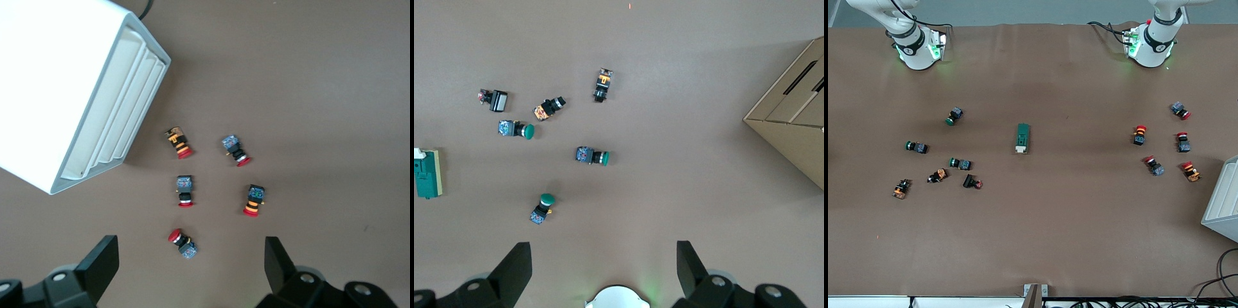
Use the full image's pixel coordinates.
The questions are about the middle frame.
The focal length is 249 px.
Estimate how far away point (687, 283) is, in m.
0.124
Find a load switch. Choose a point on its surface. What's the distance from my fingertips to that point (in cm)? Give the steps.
Where the fingertips would meet: at (604, 245), depth ≈ 16.4 cm
Load switch: at (426, 173), depth ≈ 60.9 cm
Ahead = object depth - fingertip depth = 60.9 - 16.4 = 44.5 cm
Right of the fingertips ≈ -47.0 cm
Down from the fingertips ≈ -1.4 cm
Straight-line distance = √(ahead² + right² + down²) = √(44.5² + (-47.0)² + (-1.4)²) = 64.7 cm
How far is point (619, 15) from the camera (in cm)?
57.4
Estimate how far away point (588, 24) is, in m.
0.578
